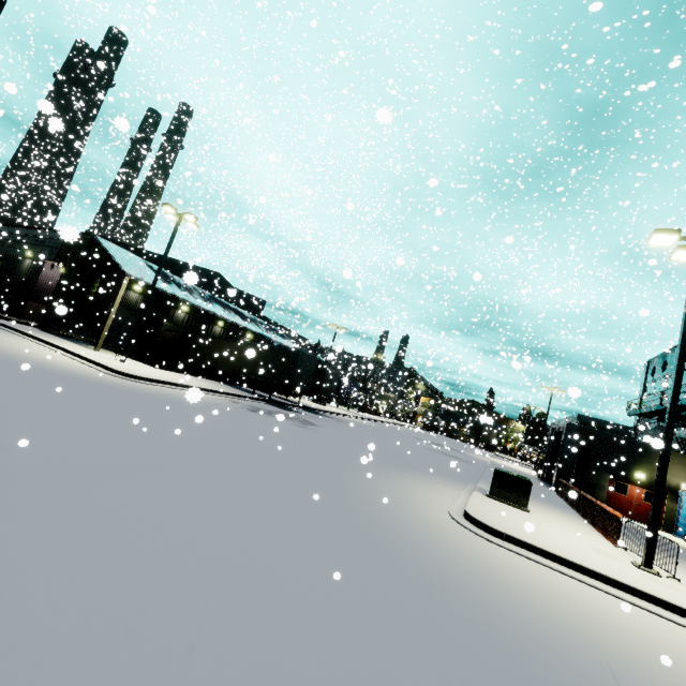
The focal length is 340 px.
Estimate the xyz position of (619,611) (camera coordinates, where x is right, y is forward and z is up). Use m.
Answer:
(5.24, 6.52, -5.10)

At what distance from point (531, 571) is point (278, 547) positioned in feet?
18.6

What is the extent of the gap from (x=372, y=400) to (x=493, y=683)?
69.8 m

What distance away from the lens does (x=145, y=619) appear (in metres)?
2.98

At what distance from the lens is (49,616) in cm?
271

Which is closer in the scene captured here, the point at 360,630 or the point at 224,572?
the point at 360,630

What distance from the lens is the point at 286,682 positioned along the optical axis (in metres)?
2.79

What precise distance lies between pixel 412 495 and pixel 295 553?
21.8ft

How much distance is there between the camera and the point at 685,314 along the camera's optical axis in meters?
10.3

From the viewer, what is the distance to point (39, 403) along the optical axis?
825 cm

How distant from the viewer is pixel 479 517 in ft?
30.5

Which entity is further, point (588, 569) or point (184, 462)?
point (588, 569)

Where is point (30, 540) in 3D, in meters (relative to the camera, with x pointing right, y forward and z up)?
(-3.19, 3.51, -2.02)

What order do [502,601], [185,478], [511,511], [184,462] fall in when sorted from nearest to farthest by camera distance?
[502,601] → [185,478] → [184,462] → [511,511]

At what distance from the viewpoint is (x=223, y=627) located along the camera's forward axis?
3.15 m

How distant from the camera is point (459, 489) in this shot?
47.4 ft

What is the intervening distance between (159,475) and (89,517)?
1.95 m

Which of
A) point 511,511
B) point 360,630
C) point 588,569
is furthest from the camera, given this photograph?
point 511,511

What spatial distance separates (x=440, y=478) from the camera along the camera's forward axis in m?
15.7

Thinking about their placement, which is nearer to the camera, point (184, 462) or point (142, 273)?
point (184, 462)

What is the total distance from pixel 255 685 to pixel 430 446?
109 ft

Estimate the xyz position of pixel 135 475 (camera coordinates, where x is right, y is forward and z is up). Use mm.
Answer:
(-3545, 5863, -2263)

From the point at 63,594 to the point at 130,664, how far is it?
973 mm
